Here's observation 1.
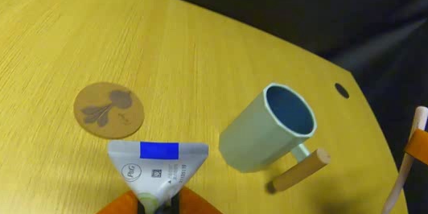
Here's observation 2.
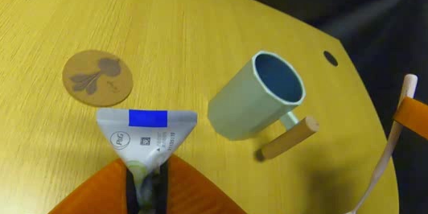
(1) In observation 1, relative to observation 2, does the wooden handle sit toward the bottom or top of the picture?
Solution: Bottom.
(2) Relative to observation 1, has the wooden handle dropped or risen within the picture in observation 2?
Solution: Risen.
